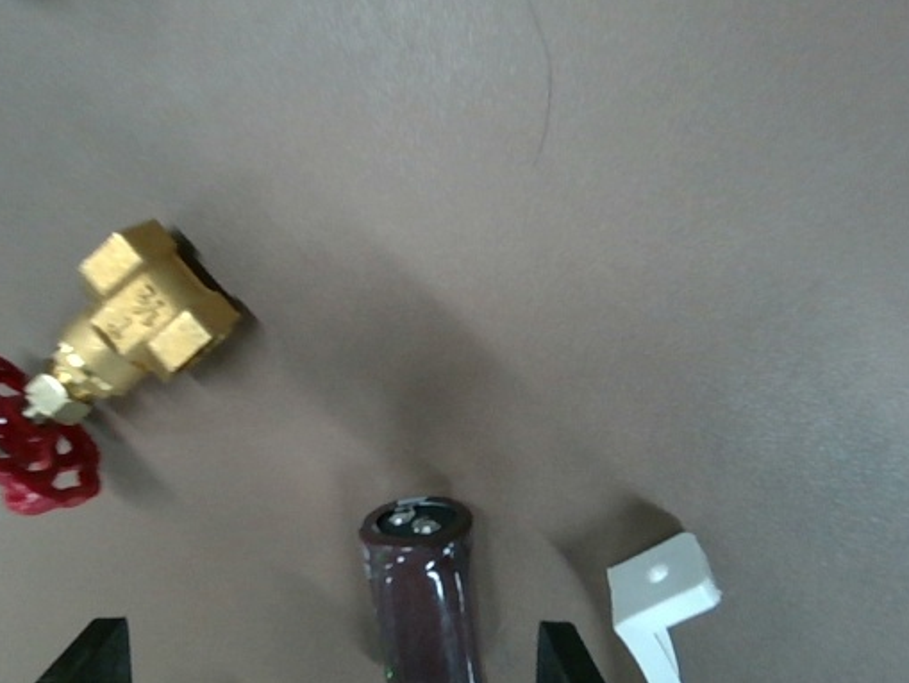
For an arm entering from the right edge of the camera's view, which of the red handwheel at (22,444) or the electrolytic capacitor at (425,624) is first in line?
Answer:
the electrolytic capacitor
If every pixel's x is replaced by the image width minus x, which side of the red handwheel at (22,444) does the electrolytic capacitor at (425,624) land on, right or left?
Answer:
left
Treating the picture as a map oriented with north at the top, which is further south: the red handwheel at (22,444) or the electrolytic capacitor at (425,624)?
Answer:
the electrolytic capacitor
